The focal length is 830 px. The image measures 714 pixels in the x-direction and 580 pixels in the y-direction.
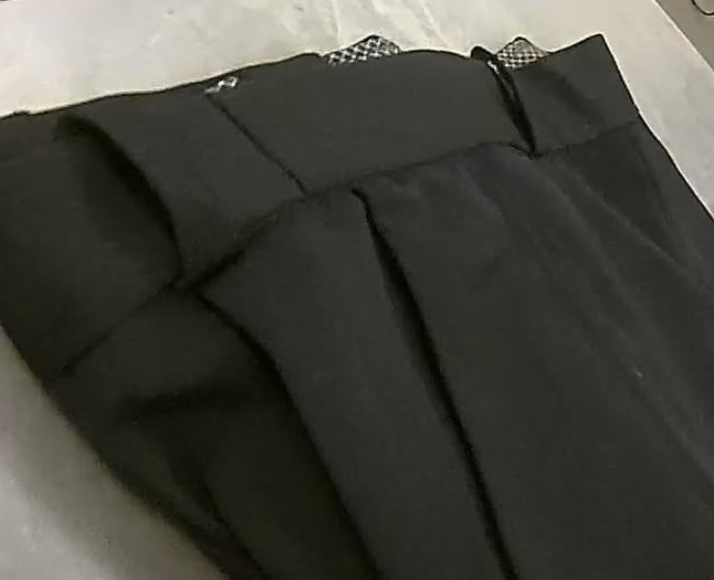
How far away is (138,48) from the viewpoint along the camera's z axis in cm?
23.2

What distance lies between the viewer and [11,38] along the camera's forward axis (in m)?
0.204

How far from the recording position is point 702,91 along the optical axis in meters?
0.534

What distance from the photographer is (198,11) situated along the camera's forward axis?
0.255m

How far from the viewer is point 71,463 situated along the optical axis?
160 millimetres

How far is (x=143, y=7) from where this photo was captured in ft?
0.787

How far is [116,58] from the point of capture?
0.224m

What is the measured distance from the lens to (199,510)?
15.7cm
